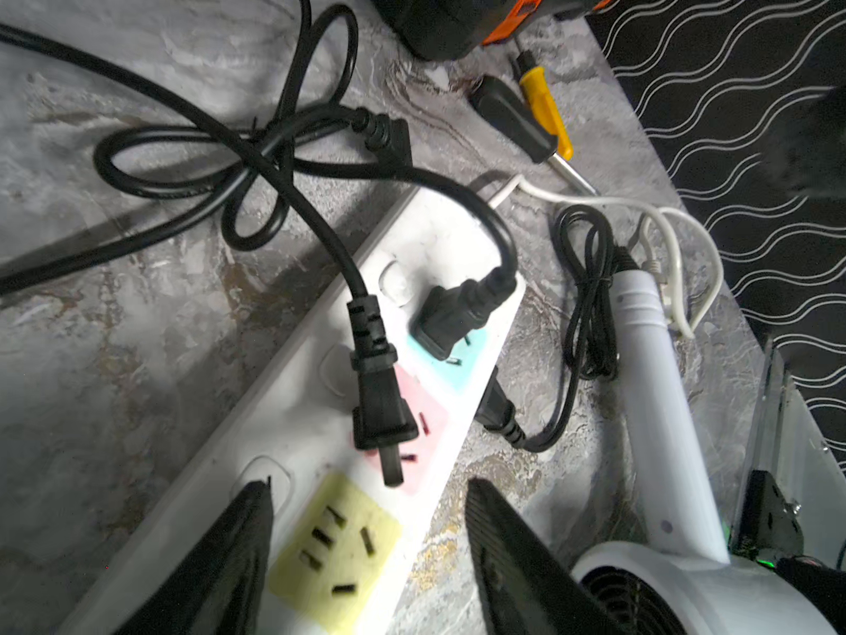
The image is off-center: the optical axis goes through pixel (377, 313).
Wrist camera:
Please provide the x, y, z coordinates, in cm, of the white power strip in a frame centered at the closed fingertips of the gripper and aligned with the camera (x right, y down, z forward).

[-0.7, 1.7, 1.8]

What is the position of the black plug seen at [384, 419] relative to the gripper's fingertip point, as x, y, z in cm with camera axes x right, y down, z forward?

[0.4, -1.7, 1.0]

